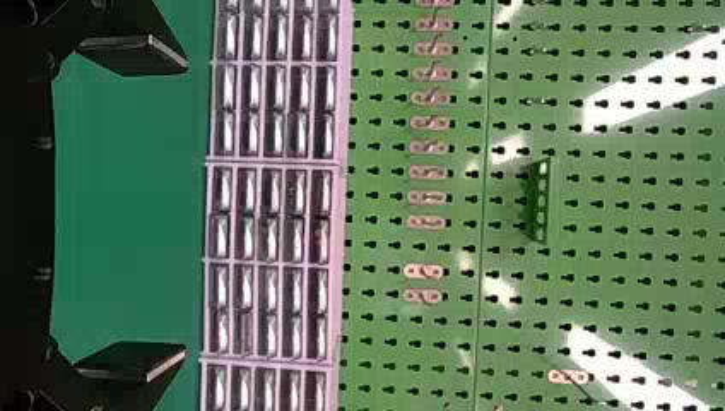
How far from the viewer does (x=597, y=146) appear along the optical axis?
2.380ft

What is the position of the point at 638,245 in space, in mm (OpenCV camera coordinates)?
(543, 73, 724)

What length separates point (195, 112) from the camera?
57.6cm

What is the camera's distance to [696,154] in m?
0.71

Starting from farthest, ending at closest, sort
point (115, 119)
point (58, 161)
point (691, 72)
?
1. point (691, 72)
2. point (115, 119)
3. point (58, 161)

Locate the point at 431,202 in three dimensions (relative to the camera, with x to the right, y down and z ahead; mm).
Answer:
(136, -12, 747)

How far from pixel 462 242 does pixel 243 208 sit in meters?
0.42

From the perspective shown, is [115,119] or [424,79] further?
[424,79]

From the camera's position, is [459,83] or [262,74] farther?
[459,83]

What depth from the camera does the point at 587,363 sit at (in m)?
0.73

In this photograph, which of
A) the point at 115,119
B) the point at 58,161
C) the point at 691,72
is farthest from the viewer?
the point at 691,72

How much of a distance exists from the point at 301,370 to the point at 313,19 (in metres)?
0.57

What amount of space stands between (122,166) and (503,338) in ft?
2.35

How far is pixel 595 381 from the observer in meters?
0.73

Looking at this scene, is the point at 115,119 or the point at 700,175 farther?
the point at 700,175

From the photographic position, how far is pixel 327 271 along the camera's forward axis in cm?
60.8

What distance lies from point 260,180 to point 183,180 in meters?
0.12

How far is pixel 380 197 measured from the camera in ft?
2.47

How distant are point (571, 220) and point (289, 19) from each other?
0.64 metres

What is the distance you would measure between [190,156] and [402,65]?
0.44 meters

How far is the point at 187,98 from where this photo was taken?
0.55 metres

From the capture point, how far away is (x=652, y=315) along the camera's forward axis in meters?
0.72

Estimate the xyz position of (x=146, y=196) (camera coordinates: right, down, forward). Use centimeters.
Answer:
(-27.8, -1.6, 46.8)
